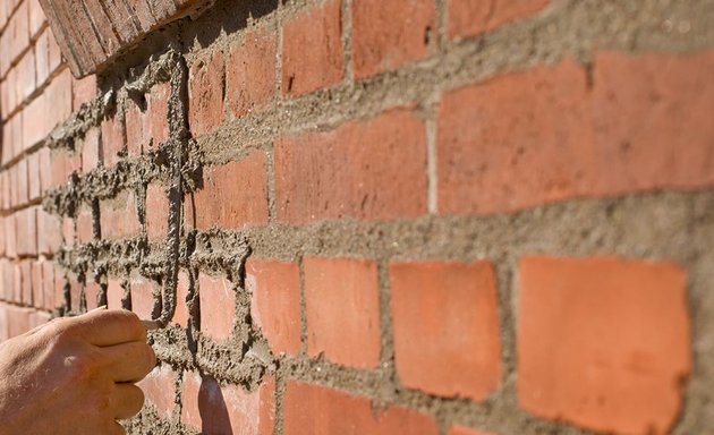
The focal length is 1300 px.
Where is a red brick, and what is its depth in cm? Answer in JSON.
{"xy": [354, 171], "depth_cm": 94.4}
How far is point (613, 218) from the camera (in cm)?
76.9
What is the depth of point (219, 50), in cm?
113.7
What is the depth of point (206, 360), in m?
1.172
